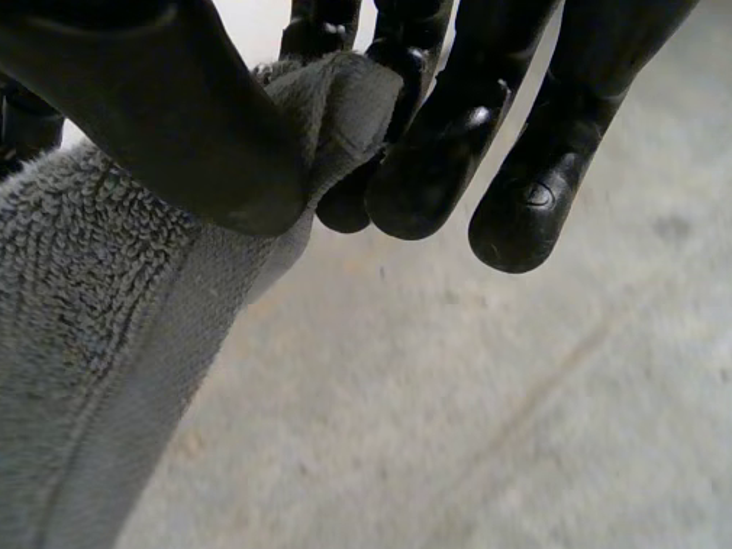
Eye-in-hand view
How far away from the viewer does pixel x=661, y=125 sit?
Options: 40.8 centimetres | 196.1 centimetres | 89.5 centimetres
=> 89.5 centimetres
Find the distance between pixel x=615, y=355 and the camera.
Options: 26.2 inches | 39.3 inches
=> 26.2 inches
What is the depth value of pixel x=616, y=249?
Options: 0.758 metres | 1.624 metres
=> 0.758 metres
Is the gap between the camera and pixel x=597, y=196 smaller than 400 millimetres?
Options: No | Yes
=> No
